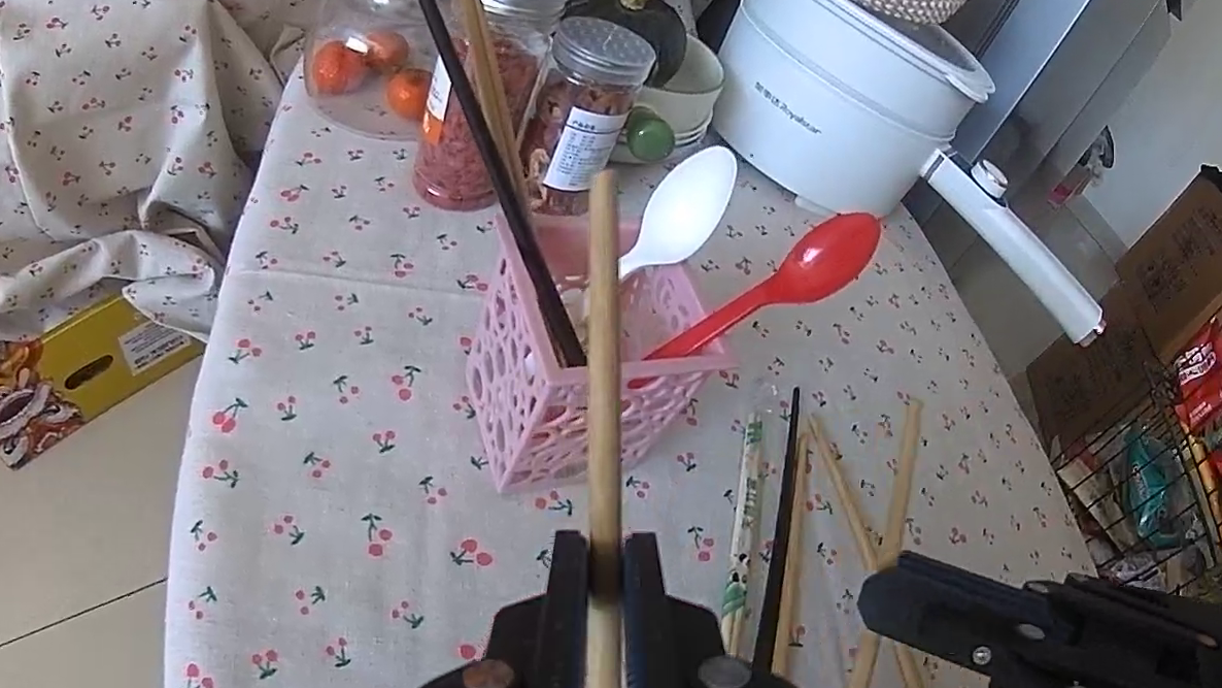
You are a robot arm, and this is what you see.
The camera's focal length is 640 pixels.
From the viewpoint of someone looking out from the camera, is the white electric pot seen at (848, 75) on their right or left?
Answer:
Right.
A person stands in front of the camera, facing it. Which of their hands, left or right, is nearer to the white electric pot seen at (848, 75)?
Answer:
Left.
